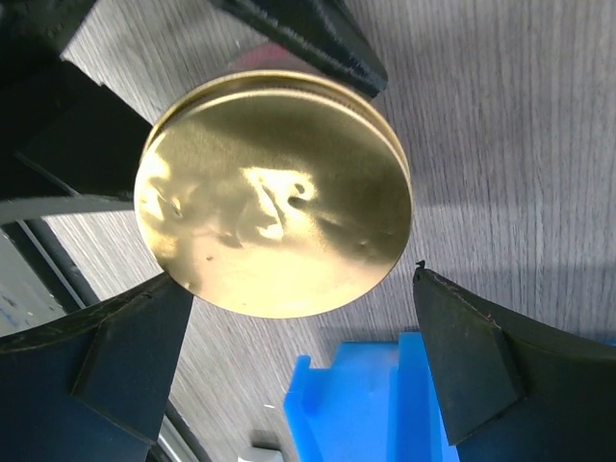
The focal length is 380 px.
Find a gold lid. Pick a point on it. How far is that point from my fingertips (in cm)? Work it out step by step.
Where the fingertips would meet: at (302, 276), depth ≈ 14.9 cm
Gold lid: at (272, 185), depth ≈ 10.4 cm
Forward = object depth - fingertip depth = 10.4 - 14.9 = -4.5 cm
Right of the fingertips ≈ -0.7 cm
Down from the fingertips ≈ -3.0 cm
Distance = √(forward² + right² + down²) = √((-4.5)² + (-0.7)² + (-3.0)²) = 5.5 cm
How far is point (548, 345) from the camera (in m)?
0.073
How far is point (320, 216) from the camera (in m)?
0.109
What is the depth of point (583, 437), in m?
0.061
